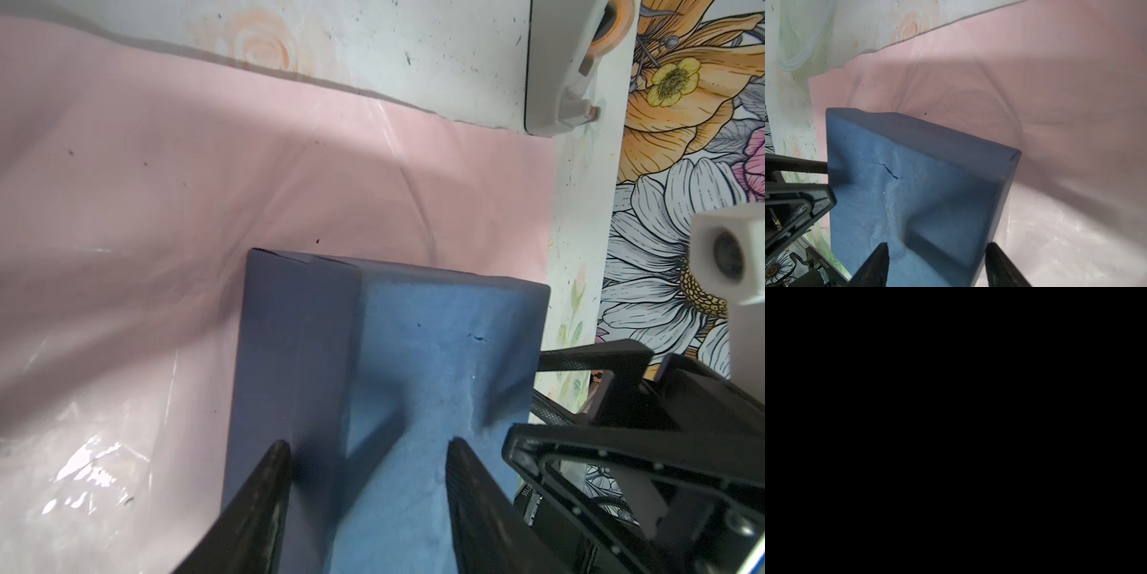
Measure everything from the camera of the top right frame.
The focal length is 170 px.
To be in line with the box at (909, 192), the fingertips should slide 1.4 cm left.
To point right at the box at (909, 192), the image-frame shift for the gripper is up.
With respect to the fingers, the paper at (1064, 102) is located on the right.
